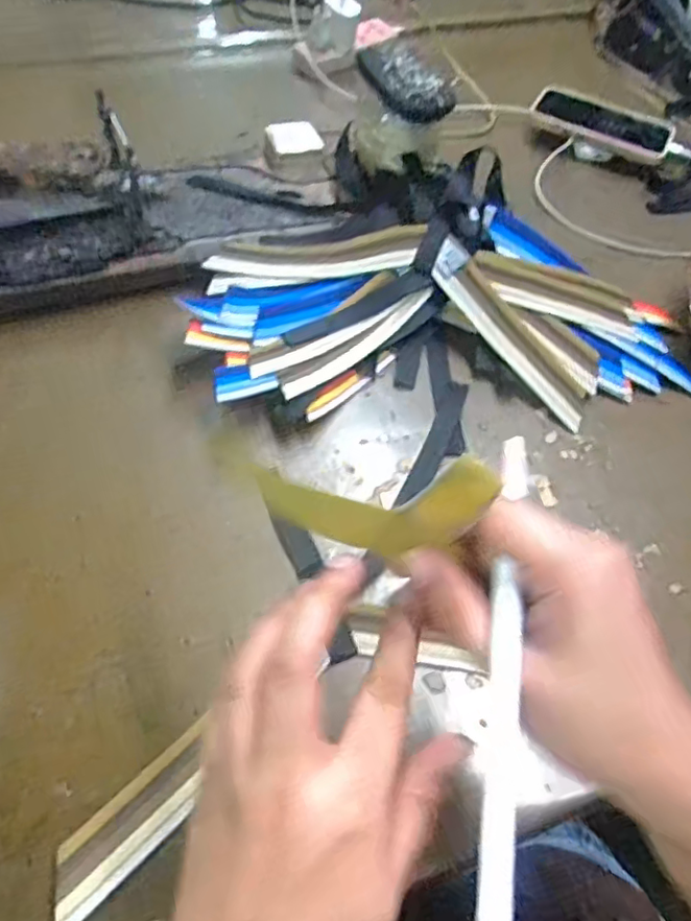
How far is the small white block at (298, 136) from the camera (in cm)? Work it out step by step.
Opposite edges: (265, 142), (319, 135)
Actual size across the line of sight ≈ 5.2 cm
Size in pixels = sqrt((319 - 265)^2 + (142 - 135)^2) = 54 px
Focal length ≈ 620 px
Depth = focal length * actual size / size in pixels = 620 * 5.2 / 54 = 59.7 cm
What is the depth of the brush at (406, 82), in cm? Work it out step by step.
Opposite edges: (362, 48), (446, 116)
Actual size across the line of sight ≈ 9.0 cm
Size in pixels = sqrt((446 - 362)^2 + (116 - 48)^2) = 108 px
Depth = focal length * actual size / size in pixels = 620 * 9.0 / 108 = 51.7 cm
